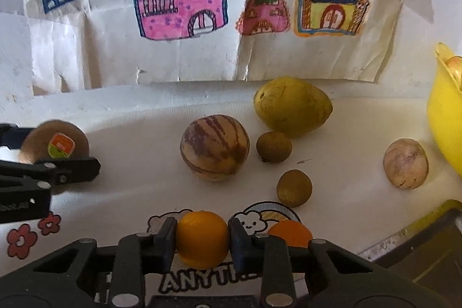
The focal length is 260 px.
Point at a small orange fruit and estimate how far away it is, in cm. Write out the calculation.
Pixel: (202, 234)
Opposite edges: (202, 211), (202, 269)
Size in the image = 269 − 211 = 58 px
Real size ≈ 3.0 cm
Distance from the camera = focal length × real size / size in the image = 260 × 3.0 / 58 = 13.4 cm
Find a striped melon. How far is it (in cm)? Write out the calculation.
Pixel: (214, 144)
Opposite edges: (191, 169), (238, 122)
Size in the image = √((238 − 191)² + (169 − 122)²) = 66 px
Real size ≈ 4.7 cm
Distance from the camera = focal length × real size / size in the image = 260 × 4.7 / 66 = 18.5 cm
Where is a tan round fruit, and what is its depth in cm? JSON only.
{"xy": [405, 159], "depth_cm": 18.1}
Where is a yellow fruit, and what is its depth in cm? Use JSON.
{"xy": [294, 107], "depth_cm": 20.3}
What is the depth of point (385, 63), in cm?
24.8
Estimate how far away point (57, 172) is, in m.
0.145
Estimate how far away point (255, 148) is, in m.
0.228
